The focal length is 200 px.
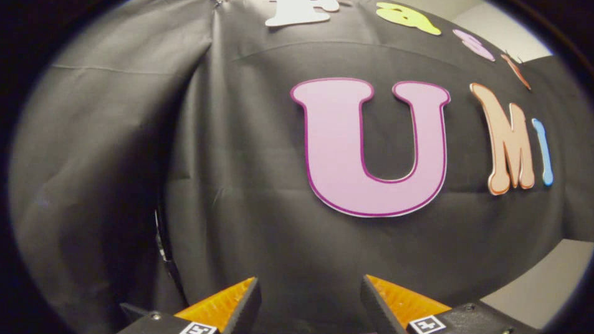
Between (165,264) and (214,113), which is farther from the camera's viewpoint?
(214,113)

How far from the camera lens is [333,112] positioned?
1.157ft

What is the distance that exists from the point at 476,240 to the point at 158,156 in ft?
2.140

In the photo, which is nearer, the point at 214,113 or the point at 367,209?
the point at 367,209

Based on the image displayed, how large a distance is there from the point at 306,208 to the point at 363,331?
1.138ft

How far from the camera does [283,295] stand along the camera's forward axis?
0.310 meters

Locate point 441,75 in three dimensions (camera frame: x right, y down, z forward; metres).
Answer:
(0.312, -0.257, 0.330)

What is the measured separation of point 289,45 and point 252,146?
0.970ft

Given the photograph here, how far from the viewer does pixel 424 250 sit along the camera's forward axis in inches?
11.57

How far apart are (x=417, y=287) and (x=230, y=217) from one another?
1.306 ft

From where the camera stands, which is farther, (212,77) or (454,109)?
(212,77)

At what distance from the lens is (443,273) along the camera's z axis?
278 millimetres

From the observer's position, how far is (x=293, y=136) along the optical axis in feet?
1.197

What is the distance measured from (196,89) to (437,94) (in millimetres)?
486

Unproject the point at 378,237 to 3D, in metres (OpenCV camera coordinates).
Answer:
(0.141, 0.137, 0.312)

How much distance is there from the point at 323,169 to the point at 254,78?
0.894 feet

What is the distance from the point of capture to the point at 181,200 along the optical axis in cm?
30.8

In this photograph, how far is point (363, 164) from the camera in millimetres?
334

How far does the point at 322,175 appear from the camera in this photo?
0.343 m

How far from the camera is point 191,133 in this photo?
338 mm

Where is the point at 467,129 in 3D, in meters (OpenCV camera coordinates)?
(0.341, -0.106, 0.304)
